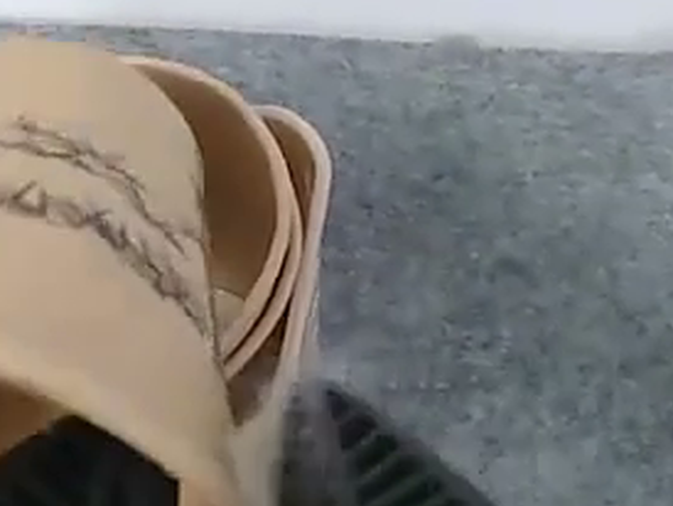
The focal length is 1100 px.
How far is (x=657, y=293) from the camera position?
0.376 m

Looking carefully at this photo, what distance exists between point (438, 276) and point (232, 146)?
0.593 feet

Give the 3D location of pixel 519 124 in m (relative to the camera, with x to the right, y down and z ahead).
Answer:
(0.066, -0.047, 0.405)

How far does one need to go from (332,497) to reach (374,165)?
0.967 ft

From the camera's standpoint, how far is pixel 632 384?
0.363 meters

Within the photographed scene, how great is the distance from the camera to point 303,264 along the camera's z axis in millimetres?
208

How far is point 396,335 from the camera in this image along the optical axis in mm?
371

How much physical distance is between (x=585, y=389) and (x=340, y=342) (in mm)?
80

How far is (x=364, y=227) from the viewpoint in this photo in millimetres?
388

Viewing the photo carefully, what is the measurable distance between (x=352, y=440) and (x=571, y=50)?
0.327 meters

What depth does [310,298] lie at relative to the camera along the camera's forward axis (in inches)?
8.27

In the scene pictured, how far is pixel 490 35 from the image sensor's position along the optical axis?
0.416 meters

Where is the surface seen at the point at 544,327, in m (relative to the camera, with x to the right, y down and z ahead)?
(0.068, 0.024, 0.371)

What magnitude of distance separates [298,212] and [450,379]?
0.169 metres

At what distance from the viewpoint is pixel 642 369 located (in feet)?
1.196

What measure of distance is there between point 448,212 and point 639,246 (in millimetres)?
65

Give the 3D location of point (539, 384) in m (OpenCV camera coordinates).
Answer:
(0.065, 0.042, 0.363)

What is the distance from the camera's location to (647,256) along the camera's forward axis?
0.381 m
